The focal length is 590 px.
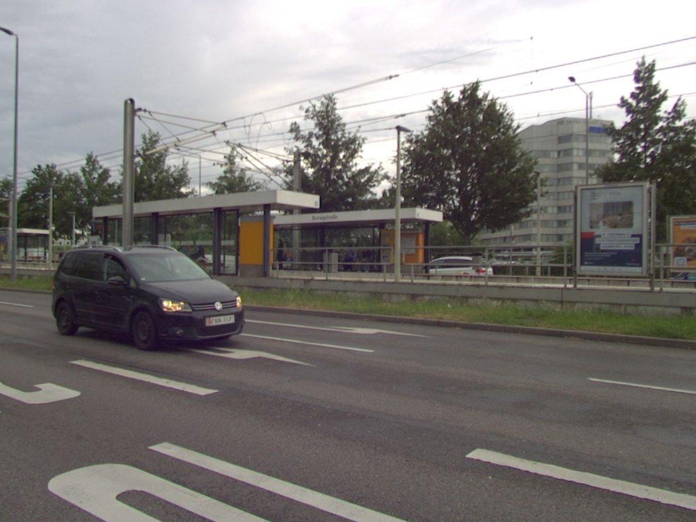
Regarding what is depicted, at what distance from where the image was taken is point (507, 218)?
39845mm

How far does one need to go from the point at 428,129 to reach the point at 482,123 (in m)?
4.17

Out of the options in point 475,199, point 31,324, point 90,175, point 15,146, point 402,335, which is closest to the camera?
point 402,335

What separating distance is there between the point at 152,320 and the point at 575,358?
633cm

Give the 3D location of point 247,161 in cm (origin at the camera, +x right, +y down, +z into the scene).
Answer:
(-540, -517, 3096)

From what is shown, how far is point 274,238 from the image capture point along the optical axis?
19.1 meters

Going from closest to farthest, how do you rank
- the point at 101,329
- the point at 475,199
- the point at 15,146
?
the point at 101,329 → the point at 15,146 → the point at 475,199

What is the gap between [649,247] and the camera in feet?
40.4

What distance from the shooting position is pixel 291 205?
1853cm

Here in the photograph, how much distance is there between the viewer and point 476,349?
365 inches

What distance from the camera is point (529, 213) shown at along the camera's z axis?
39499 mm

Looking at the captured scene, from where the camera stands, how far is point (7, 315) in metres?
14.6

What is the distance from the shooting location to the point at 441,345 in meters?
9.52

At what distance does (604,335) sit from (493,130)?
29.2m

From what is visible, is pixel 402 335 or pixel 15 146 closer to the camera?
pixel 402 335

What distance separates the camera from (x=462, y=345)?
9677mm

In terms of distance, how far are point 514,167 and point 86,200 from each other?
53.1 metres

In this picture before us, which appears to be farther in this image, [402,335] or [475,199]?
[475,199]

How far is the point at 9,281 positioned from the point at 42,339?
70.6ft

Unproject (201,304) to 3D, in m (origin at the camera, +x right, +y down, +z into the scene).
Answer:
(-2.49, 0.73, 9.81)

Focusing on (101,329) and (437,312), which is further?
(437,312)

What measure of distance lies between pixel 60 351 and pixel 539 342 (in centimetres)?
772

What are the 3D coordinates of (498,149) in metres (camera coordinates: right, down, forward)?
(9.11, -6.65, 37.04)
